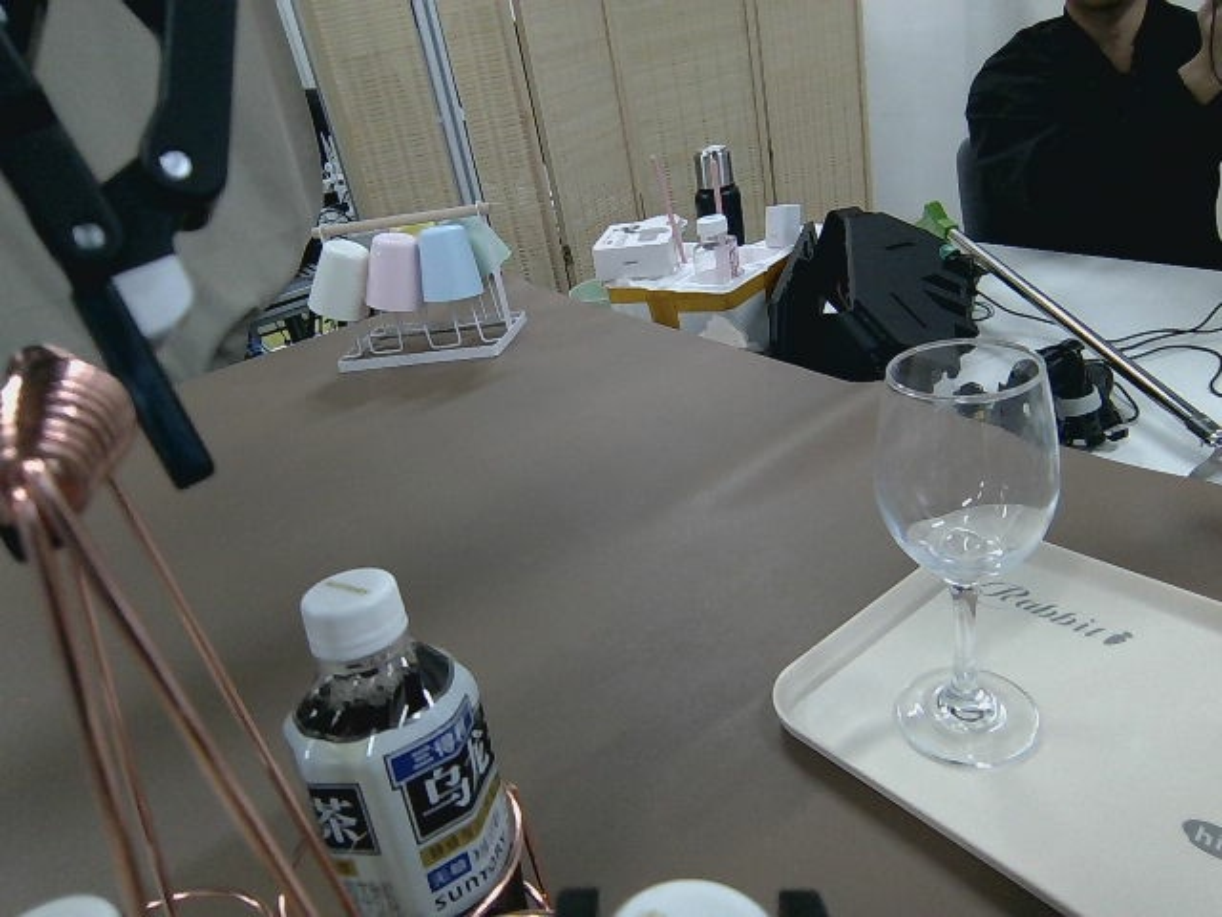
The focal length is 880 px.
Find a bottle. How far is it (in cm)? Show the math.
Position in the image: (388, 734)
Edges: (305, 778), (482, 713)
Span in the image = √((482 - 305)² + (778 - 713)²) = 189 px
Real span ≈ 5.7 cm
Depth = focal length × real span / span in the image = 880 × 5.7 / 189 = 26.5 cm
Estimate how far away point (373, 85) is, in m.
1.78
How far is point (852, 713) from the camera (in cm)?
47.4
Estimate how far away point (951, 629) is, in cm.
51.6
